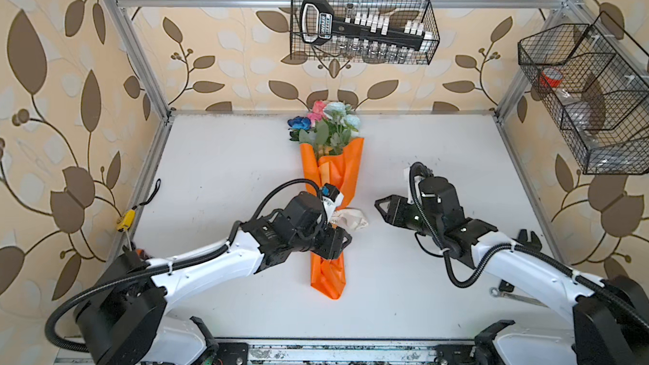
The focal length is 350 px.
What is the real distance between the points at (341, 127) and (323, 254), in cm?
51.7
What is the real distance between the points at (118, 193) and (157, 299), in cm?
65.9
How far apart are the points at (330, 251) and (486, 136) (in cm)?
77.4
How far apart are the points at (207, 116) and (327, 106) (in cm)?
42.5
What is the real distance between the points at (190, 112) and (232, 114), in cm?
15.3
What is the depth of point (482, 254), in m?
0.585
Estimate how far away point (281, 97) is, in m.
1.230
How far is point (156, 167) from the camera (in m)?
1.109
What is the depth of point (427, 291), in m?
0.845
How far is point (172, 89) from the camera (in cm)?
120.9
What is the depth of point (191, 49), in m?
1.080
